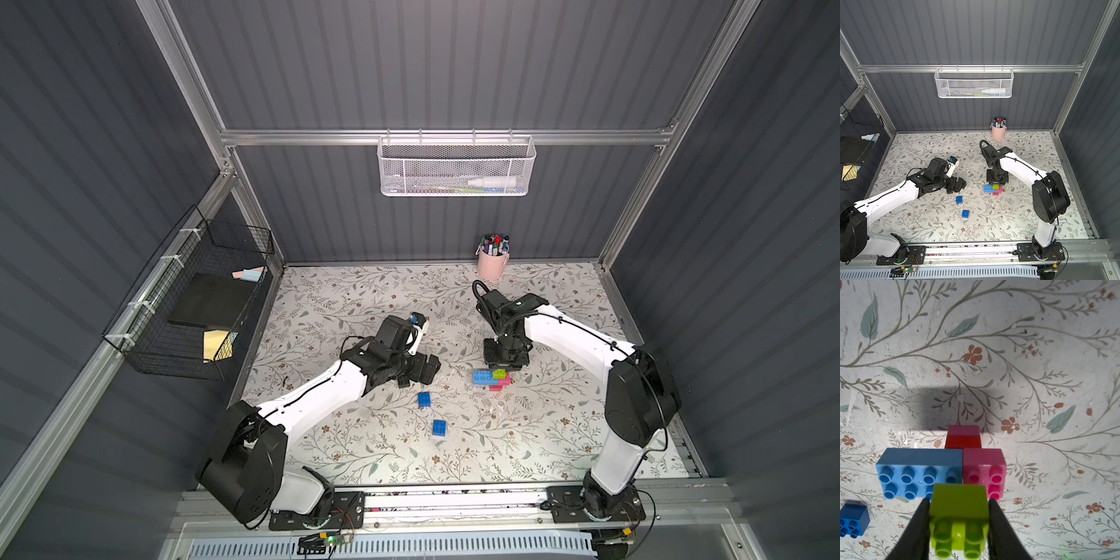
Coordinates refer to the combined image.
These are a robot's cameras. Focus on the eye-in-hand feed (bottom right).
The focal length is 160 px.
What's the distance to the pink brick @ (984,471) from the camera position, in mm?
Roughly 115mm from the viewpoint.
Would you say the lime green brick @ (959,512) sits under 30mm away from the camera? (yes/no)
no
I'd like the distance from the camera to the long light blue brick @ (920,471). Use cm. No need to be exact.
The long light blue brick @ (920,471) sits about 11cm away.
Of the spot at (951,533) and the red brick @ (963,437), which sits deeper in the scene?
The red brick @ (963,437) is the farther one.
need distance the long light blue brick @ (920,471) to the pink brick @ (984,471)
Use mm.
It comes to 47mm.
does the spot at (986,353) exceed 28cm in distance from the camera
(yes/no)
no
